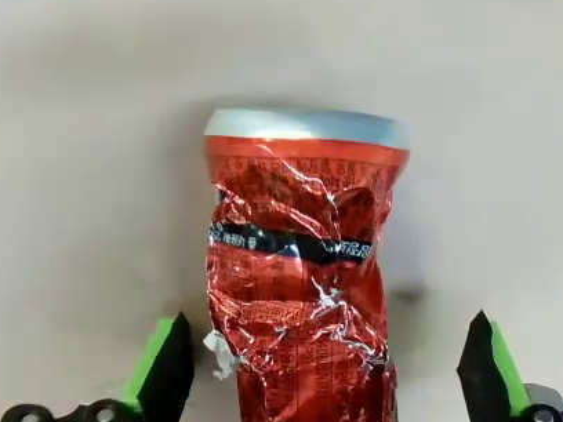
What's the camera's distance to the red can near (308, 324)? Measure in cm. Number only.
11.7
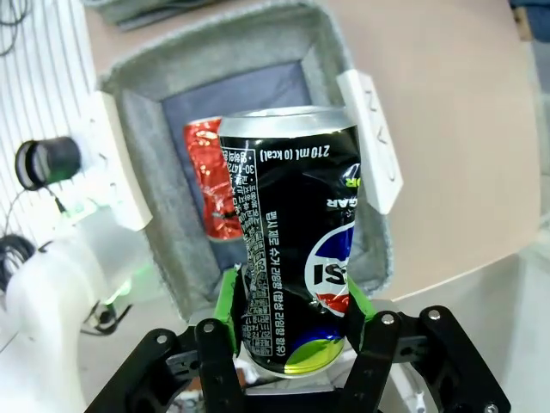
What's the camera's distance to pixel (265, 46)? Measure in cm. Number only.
29.6
